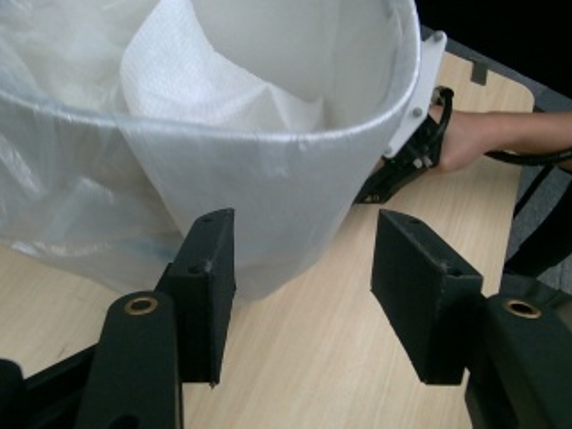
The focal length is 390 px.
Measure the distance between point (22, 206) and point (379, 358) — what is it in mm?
310

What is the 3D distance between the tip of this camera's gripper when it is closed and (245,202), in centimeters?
5.3

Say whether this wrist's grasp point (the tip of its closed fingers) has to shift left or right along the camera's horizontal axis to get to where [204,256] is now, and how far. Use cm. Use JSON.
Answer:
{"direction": "left", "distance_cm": 2.2}

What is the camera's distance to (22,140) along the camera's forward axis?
144 mm

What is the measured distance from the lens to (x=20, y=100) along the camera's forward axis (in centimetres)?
13.5

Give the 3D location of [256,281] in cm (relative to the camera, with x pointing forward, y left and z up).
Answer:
(22.0, 1.7, -3.8)

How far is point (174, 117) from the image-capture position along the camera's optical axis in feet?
0.706

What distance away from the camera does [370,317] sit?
37.3 cm

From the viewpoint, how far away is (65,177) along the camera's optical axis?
0.162 metres

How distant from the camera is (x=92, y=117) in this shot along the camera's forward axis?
13.6 centimetres

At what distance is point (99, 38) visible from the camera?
246 millimetres

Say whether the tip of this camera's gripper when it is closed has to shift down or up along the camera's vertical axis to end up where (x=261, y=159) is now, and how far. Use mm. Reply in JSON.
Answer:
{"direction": "up", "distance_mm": 28}

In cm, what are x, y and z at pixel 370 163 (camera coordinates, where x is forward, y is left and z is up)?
(18.0, -3.9, 2.3)

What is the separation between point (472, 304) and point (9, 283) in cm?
38.2

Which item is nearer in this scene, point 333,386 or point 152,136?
point 152,136

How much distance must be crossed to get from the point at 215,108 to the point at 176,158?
104mm

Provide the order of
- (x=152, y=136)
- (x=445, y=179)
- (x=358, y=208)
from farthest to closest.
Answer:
1. (x=445, y=179)
2. (x=358, y=208)
3. (x=152, y=136)

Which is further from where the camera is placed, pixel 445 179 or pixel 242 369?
pixel 445 179

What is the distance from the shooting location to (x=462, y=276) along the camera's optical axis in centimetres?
7.2

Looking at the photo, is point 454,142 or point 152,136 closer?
point 152,136

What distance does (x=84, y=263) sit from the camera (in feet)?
0.664

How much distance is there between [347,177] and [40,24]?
0.164 meters

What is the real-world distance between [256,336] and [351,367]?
0.292 feet

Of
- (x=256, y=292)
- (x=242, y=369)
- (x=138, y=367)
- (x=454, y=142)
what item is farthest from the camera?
(x=454, y=142)

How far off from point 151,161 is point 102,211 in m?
0.061

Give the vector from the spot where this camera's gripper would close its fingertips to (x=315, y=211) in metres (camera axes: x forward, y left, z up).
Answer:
(0.064, -0.008, 0.009)

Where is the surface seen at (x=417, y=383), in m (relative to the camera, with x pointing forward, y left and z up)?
(0.352, -0.118, -0.152)
